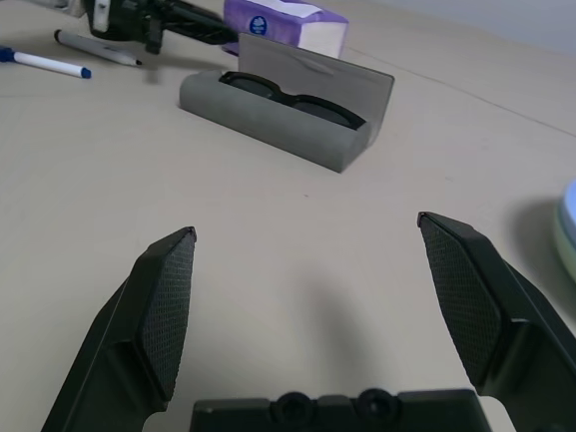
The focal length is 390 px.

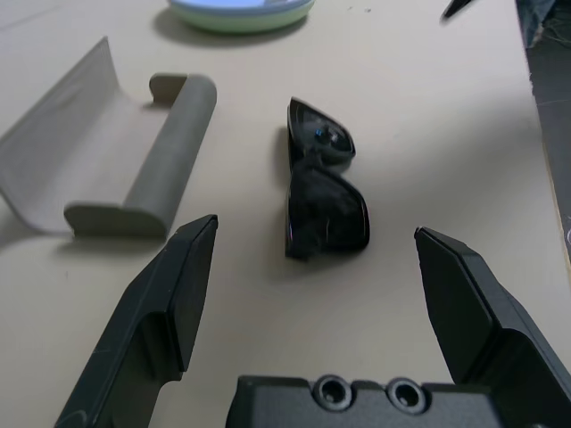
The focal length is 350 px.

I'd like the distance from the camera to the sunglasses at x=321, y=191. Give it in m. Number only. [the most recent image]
0.218
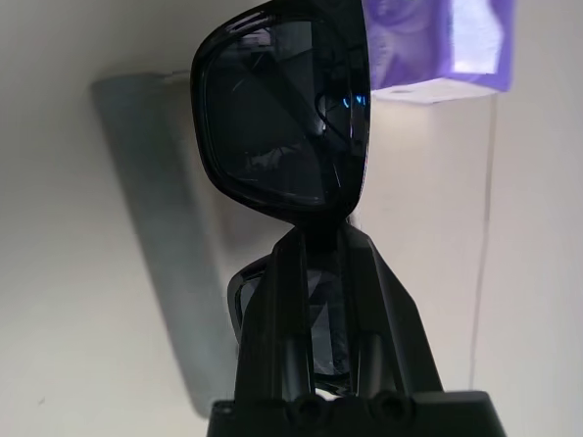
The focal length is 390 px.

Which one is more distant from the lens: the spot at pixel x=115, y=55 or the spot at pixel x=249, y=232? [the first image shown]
spot at pixel x=115, y=55
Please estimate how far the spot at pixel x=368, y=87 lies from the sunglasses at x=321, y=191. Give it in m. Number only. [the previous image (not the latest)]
0.175
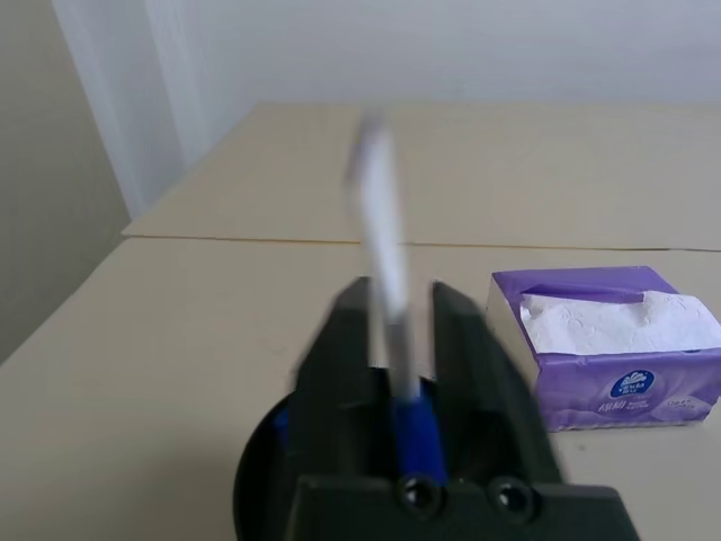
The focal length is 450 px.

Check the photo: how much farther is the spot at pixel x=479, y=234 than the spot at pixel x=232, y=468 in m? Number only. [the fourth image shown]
0.199
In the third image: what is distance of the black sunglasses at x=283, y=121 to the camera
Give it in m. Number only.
0.116
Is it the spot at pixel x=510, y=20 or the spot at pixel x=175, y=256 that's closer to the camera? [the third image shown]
spot at pixel x=175, y=256
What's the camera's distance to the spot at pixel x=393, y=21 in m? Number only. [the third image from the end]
0.454
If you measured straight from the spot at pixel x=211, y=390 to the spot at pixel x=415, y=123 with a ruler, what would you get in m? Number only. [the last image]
0.593
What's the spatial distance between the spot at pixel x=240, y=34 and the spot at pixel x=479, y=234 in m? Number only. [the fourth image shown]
0.674
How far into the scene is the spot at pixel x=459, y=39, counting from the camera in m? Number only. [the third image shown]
0.194
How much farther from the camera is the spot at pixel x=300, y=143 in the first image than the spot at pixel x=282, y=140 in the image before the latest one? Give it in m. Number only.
0.189
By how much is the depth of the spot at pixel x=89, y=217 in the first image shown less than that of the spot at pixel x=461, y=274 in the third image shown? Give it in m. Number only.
0.122
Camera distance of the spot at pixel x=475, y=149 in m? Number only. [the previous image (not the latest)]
0.332
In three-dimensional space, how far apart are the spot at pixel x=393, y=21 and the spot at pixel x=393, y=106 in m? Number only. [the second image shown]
0.208
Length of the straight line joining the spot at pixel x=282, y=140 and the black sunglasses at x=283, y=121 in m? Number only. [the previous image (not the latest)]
0.006
